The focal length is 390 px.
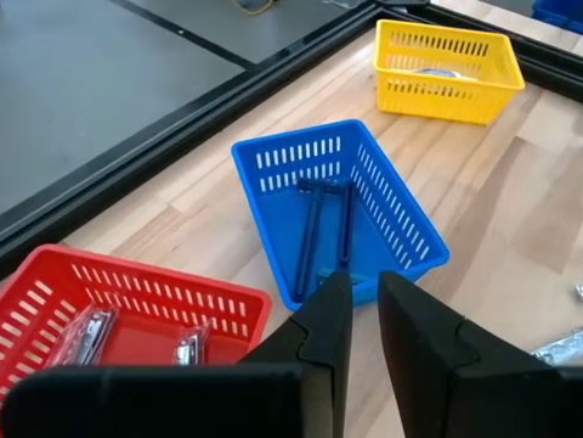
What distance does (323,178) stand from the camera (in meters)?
0.360

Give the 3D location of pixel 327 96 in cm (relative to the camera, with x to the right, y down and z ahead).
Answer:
(4.2, -14.1, 45.3)

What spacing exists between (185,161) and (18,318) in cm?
19.1

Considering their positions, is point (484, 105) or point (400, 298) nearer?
point (400, 298)

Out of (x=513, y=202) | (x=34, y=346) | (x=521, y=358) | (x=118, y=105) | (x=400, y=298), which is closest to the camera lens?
(x=521, y=358)

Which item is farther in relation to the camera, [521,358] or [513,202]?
[513,202]

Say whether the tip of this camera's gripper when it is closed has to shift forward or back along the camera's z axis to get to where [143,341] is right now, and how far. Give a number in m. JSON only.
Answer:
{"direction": "forward", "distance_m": 0.167}

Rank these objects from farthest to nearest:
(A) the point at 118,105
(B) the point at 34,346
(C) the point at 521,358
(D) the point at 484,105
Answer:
(A) the point at 118,105, (D) the point at 484,105, (B) the point at 34,346, (C) the point at 521,358

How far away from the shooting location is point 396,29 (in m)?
0.452

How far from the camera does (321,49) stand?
1.604 feet

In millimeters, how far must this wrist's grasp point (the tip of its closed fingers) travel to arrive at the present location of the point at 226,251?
226

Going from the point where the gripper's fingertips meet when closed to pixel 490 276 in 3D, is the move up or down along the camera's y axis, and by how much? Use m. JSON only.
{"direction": "down", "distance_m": 0.026}

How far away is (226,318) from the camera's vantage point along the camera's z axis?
25.9 cm

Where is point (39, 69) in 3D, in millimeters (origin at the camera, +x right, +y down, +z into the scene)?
(-1210, -718, 2015)

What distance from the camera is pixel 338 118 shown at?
42.7cm

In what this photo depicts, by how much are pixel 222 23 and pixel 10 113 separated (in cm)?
119.0

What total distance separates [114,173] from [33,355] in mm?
160

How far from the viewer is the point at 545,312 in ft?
0.921

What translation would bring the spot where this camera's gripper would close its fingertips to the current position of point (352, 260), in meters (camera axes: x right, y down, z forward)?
(0.028, 0.013, 0.203)

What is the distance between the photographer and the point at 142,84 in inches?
76.70

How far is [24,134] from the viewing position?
1.716 m

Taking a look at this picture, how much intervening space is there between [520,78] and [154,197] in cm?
37.0

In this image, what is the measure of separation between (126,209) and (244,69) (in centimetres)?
184.5

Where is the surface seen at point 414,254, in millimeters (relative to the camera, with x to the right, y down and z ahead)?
(90, 26, 281)

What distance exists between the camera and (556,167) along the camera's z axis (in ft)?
1.238

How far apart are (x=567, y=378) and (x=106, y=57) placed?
7.934 feet
